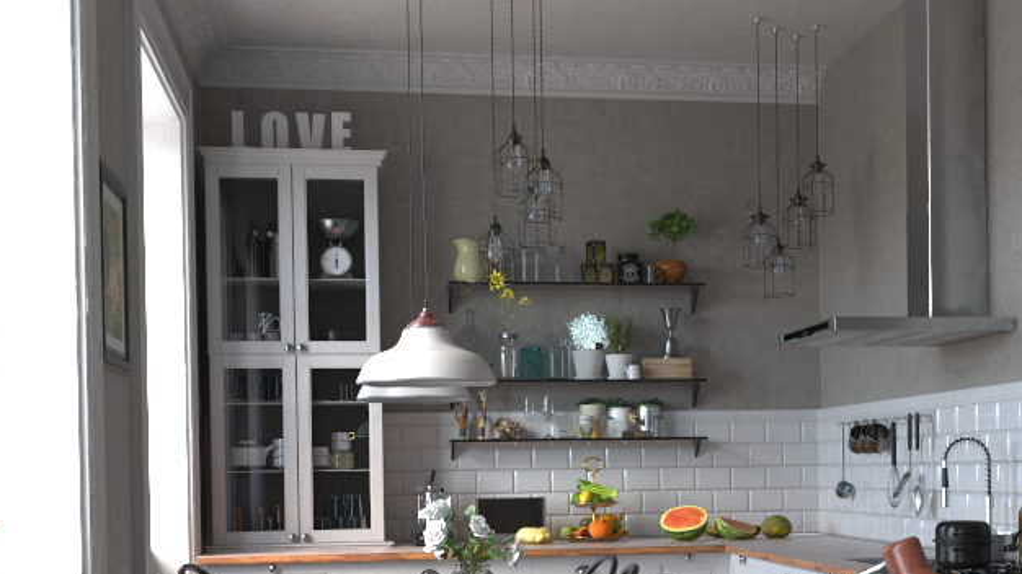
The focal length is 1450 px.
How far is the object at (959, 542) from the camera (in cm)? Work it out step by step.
Edges: (935, 545), (991, 545)
True size ~ 17.7 cm
Apparent size = 991 - 935 = 56 px
Depth = focal length * true size / apparent size = 1450 * 17.7 / 56 = 458.3 cm
